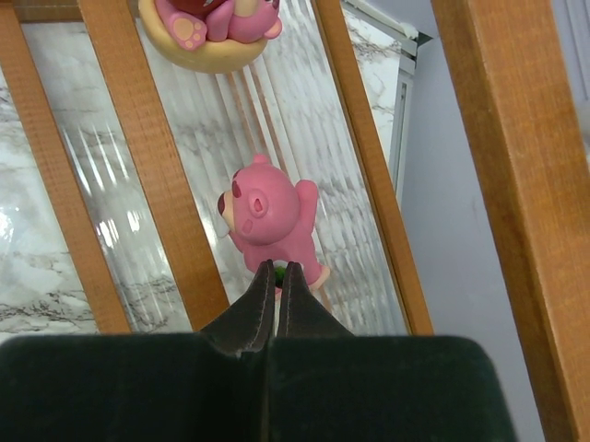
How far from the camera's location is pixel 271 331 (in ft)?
0.272

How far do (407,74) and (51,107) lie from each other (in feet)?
1.419

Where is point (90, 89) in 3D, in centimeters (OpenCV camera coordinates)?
(-16.8, -10.8, 29.0)

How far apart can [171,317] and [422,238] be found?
0.315 metres

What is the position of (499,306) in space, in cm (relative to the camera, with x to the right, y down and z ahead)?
(21.0, 8.7, 37.3)

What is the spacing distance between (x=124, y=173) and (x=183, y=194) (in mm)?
162

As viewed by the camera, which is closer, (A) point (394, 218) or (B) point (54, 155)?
(A) point (394, 218)

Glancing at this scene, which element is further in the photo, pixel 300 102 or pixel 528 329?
pixel 300 102

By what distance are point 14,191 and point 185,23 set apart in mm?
209

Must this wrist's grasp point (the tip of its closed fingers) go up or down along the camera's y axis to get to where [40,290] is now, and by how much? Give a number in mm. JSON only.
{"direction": "down", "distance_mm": 31}

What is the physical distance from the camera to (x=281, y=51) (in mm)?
387

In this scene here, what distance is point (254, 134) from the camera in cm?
35.2

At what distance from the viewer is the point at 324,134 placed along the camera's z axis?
1.332 ft

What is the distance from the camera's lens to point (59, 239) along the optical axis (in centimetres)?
27.5

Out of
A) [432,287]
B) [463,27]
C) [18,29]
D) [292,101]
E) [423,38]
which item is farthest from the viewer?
[423,38]

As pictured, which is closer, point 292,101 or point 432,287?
point 292,101

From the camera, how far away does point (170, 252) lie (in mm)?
163

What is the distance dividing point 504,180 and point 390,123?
415 millimetres

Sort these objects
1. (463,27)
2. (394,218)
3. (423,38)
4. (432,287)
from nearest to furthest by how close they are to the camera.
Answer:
(463,27) → (394,218) → (432,287) → (423,38)

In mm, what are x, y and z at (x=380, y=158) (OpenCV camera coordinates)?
(52, -40, 227)

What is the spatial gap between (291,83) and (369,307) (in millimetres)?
266

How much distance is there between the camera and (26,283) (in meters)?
0.262

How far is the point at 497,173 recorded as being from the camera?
2.76 inches

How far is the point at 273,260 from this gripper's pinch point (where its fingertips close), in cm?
0.8

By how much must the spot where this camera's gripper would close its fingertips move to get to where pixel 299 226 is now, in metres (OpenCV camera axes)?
(0.007, -0.018, 0.011)

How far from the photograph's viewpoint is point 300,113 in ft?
1.289

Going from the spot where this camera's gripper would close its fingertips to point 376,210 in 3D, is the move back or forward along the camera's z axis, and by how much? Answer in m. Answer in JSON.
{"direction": "forward", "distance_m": 0.076}
